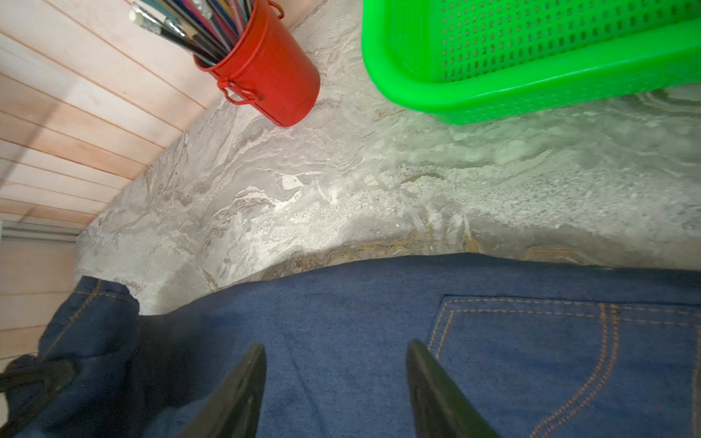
> Would the NumPy slice img[:, img.shape[1] // 2:] include the denim at (566, 347)?
a) yes b) no
a
> To separate the denim at (566, 347) from the gripper, is it good advice to move the denim at (566, 347) toward the camera image's right?
a) yes b) no
a
